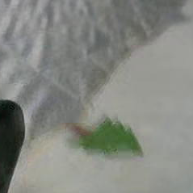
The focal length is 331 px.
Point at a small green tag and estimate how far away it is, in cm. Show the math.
Pixel: (109, 137)
Opposite edges: (76, 134), (136, 137)
Apparent size = √((136 − 76)² + (137 − 134)²) = 60 px
Actual size ≈ 4.2 cm
Depth = focal length × actual size ÷ apparent size = 331 × 4.2 ÷ 60 = 23.2 cm
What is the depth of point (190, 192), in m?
0.19
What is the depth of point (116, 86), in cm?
29.1
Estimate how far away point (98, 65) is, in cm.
53.5
